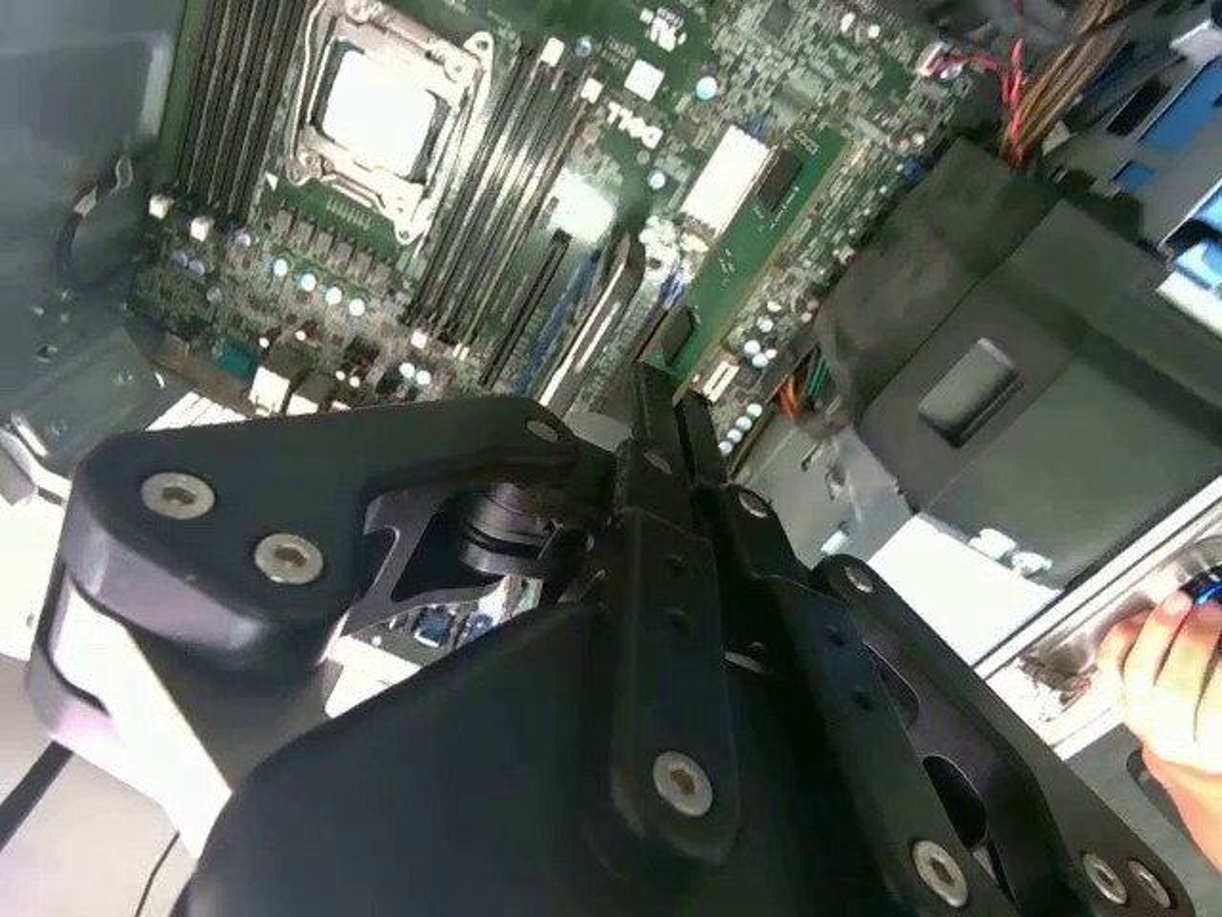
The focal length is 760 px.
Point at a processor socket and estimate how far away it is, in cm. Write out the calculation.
Pixel: (388, 100)
Edges: (296, 95), (463, 144)
Span in the image = √((463 − 296)² + (144 − 95)²) = 174 px
Actual span ≈ 7.6 cm
Distance from the camera = focal length × actual span ÷ span in the image = 760 × 7.6 ÷ 174 = 33.2 cm
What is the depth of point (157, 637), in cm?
7.1
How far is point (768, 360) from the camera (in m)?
0.38
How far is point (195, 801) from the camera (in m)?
0.07
